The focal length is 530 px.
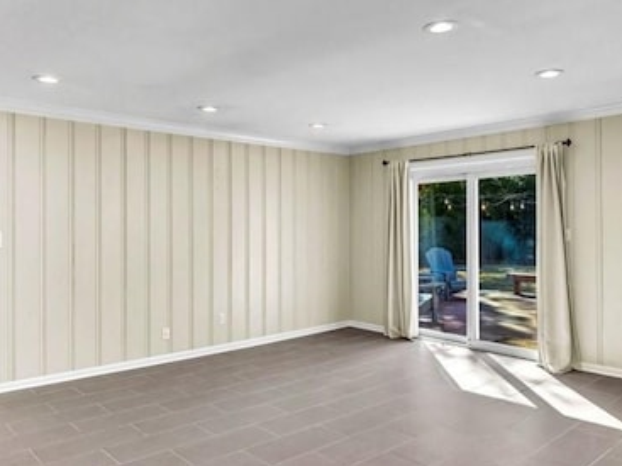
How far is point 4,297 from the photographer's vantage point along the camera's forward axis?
4.71 m

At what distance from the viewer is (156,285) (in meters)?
5.62

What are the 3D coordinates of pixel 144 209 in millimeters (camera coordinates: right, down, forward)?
(-1693, -247, 5545)

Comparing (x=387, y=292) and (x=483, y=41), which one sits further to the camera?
(x=387, y=292)

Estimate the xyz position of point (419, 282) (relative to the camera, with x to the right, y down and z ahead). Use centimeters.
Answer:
(140, 63, 678)

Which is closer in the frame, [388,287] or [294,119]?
[294,119]

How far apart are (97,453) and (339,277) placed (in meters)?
4.43

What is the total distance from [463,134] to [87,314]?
4368 millimetres

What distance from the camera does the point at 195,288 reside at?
5.92m

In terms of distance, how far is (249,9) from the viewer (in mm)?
2722

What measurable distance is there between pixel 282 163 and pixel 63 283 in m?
2.90

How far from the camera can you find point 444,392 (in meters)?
4.47

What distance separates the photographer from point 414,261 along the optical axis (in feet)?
21.8

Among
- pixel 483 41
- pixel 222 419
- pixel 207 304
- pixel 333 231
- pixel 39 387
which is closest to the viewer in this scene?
pixel 483 41

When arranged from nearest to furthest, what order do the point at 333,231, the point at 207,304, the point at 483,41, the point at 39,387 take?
the point at 483,41
the point at 39,387
the point at 207,304
the point at 333,231

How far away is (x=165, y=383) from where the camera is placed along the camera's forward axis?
4869 millimetres

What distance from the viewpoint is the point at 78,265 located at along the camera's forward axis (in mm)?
5118

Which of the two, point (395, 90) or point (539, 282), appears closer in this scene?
point (395, 90)

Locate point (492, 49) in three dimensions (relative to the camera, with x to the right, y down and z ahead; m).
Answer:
(1.14, -1.15, 3.28)

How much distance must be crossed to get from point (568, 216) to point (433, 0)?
3314 millimetres

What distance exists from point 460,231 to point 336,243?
180 cm

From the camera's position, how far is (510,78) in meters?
3.92

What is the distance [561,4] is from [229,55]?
1.98 meters
